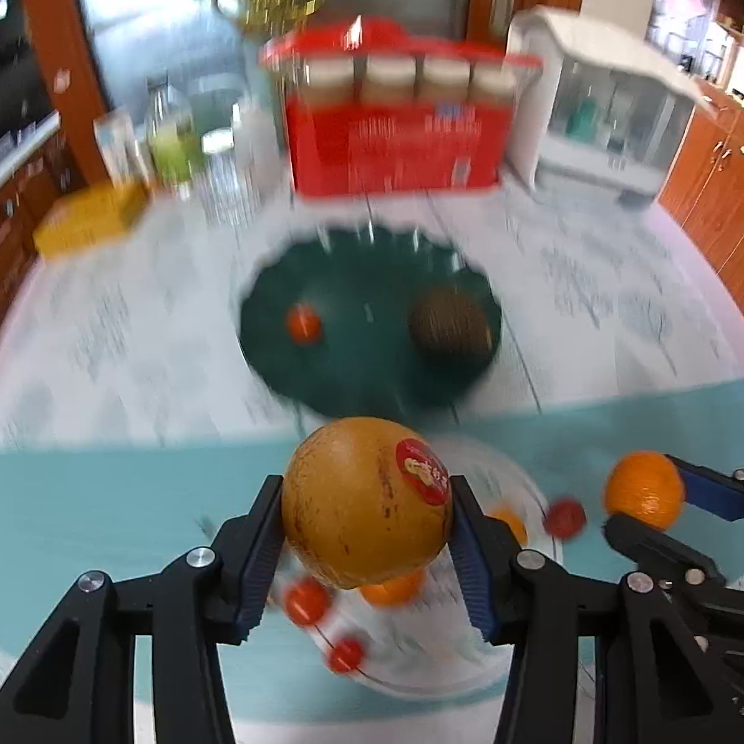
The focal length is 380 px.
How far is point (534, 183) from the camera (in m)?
0.46
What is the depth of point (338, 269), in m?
0.38
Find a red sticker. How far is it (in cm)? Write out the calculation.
Position in the image: (423, 471)
Edge pixels: (398, 442), (448, 499)
Size in pixels = √((448 − 398)² + (499 − 442)²) = 76 px
True size ≈ 2.2 cm
Distance = focal length × true size ÷ size in pixels = 380 × 2.2 ÷ 76 = 11.0 cm
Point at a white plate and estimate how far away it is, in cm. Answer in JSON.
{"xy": [425, 671], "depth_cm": 21.4}
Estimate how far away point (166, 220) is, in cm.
46.0
